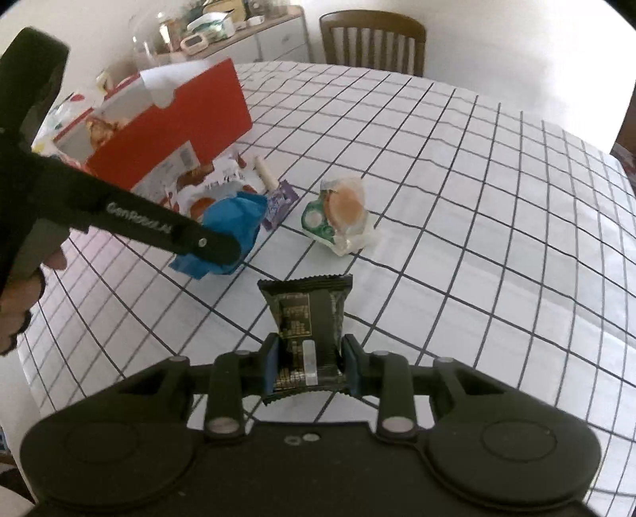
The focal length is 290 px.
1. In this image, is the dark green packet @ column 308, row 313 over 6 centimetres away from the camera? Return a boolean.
True
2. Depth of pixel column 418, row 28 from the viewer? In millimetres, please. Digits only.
629
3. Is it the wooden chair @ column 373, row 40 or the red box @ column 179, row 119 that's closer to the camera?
red box
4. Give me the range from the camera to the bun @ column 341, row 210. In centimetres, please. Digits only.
21.4
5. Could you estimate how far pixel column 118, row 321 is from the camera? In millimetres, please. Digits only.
227
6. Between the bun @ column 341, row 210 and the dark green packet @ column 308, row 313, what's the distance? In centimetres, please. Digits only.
10.0
